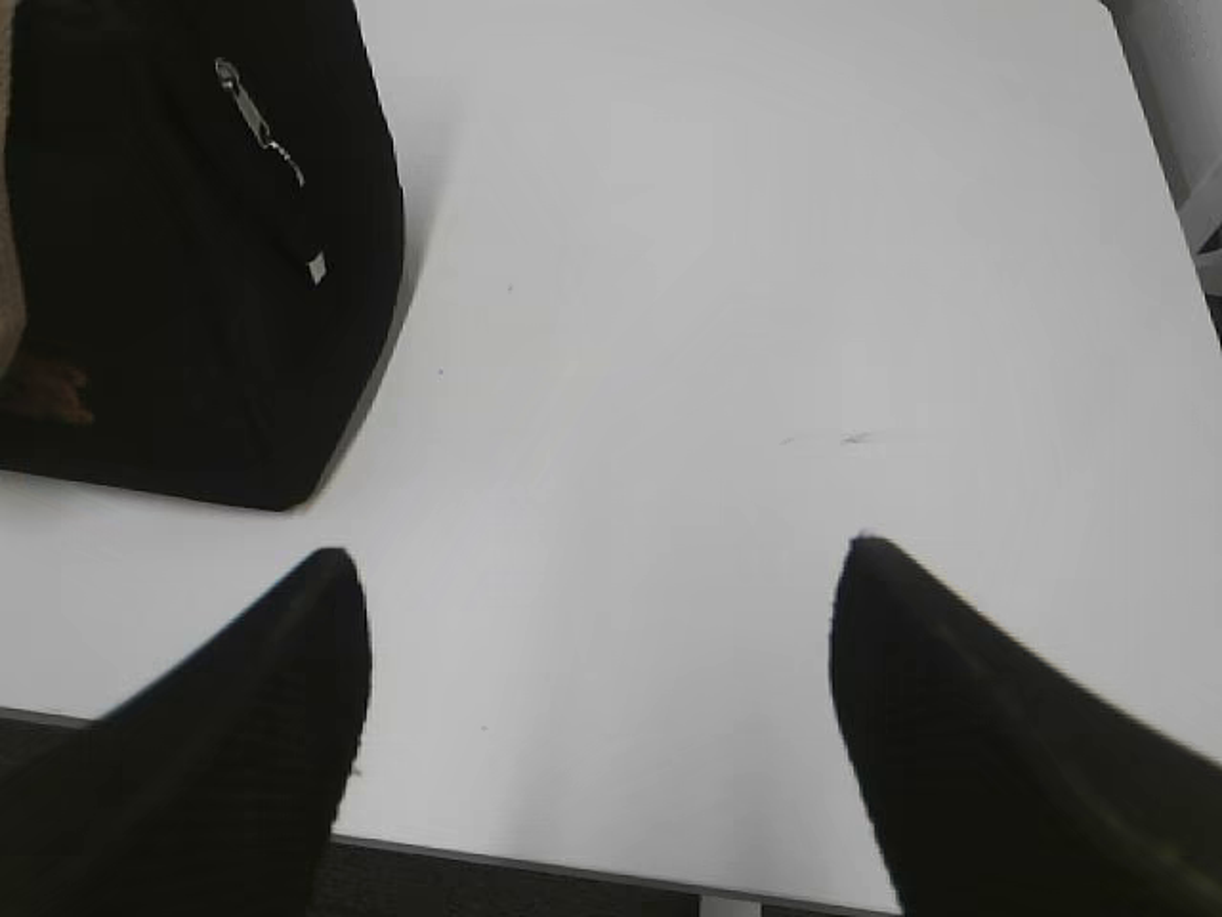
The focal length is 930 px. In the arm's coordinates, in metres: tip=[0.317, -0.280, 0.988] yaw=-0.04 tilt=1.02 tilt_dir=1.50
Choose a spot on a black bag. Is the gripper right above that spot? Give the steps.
Black bag: at (172, 247)
Going straight down, the gripper lands at: (564, 897)
Error right in the picture ~ -0.124 m
Error up in the picture ~ 0.163 m
Picture right, in the arm's axes = (cos(yaw), sin(yaw)) = (cos(-0.04), sin(-0.04)) = (0.999, -0.040)
Picture up, in the arm's axes = (-sin(yaw), cos(yaw)) = (0.040, 0.999)
Move = error right * picture right + error up * picture up = -0.124 * (0.999, -0.040) + 0.163 * (0.040, 0.999) = (-0.117, 0.168) m
Goal = tip + move = (0.317, -0.280) + (-0.117, 0.168) = (0.200, -0.112) m
Distance to move = sqrt((-0.117)**2 + 0.168**2) = 0.205 m
Lined up (within 0.02 m)? 0.205 >= 0.02, so no
